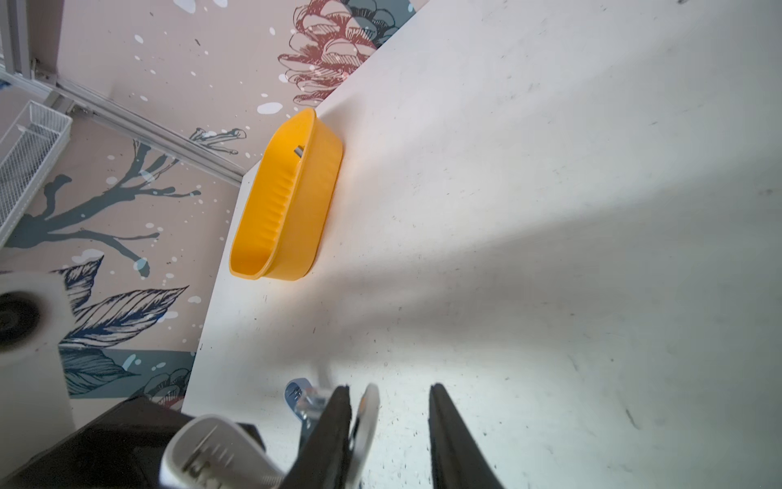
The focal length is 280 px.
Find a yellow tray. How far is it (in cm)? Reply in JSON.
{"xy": [278, 189], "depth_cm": 49.1}
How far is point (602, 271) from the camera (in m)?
0.167
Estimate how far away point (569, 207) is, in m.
0.191
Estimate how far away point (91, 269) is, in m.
0.560
